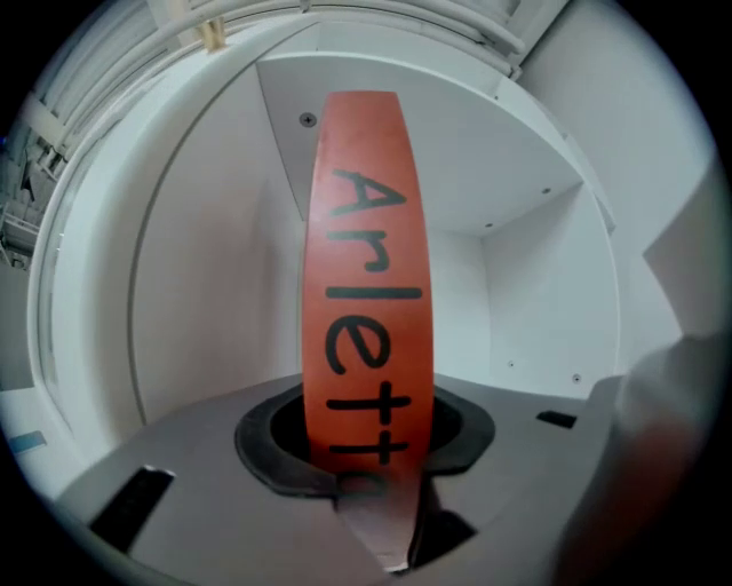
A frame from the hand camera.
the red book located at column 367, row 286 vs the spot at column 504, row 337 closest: the red book located at column 367, row 286
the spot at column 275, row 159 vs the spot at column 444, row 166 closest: the spot at column 275, row 159
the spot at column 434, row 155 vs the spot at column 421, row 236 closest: the spot at column 421, row 236
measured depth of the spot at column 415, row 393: 60 mm
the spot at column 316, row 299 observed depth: 60 mm
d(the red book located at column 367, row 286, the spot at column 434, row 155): 181 mm
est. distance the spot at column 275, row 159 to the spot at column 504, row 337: 441 mm
